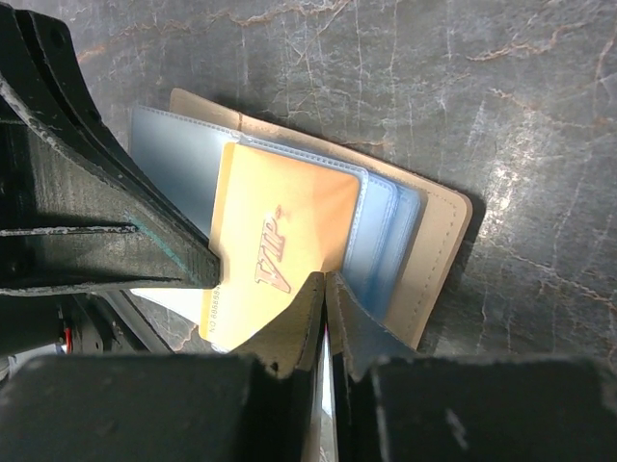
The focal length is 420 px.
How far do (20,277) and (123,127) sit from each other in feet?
0.487

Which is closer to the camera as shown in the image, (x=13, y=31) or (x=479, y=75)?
(x=479, y=75)

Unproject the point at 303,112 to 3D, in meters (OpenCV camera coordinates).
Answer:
(-0.002, -0.046, 0.162)

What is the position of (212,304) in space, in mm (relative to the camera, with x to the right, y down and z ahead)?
(-41, 32, 180)

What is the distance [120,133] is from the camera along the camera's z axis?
286mm

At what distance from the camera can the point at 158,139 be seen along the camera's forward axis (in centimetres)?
19.8

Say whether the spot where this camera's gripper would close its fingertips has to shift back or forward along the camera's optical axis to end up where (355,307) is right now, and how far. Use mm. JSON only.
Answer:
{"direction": "back", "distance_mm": 44}

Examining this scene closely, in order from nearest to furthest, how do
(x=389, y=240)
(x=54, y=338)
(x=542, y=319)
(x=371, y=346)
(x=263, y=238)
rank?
(x=371, y=346) < (x=542, y=319) < (x=389, y=240) < (x=263, y=238) < (x=54, y=338)

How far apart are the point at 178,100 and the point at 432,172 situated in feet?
0.452

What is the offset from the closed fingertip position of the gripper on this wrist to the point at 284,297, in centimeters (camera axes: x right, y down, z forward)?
(-1.5, 0.8, 1.1)

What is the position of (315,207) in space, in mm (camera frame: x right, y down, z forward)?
(3, -8, 146)

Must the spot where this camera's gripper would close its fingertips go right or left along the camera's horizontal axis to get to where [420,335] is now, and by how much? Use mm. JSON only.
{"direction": "right", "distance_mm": 30}

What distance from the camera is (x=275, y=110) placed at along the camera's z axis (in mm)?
173

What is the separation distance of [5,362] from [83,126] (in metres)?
0.307

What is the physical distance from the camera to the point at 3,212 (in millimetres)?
153

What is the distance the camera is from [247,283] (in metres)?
0.168

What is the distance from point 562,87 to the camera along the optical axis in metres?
0.099

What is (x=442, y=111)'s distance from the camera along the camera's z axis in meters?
0.122

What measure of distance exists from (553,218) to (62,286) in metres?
0.167

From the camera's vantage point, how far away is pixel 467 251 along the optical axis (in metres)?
0.122

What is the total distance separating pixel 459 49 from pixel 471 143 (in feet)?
0.088

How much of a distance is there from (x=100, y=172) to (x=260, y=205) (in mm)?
57

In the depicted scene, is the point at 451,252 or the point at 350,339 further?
the point at 451,252

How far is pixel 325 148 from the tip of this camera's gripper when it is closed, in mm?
48

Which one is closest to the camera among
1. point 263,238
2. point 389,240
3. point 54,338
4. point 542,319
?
point 542,319

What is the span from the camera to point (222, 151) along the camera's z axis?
0.526 ft

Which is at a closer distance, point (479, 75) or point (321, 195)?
point (479, 75)
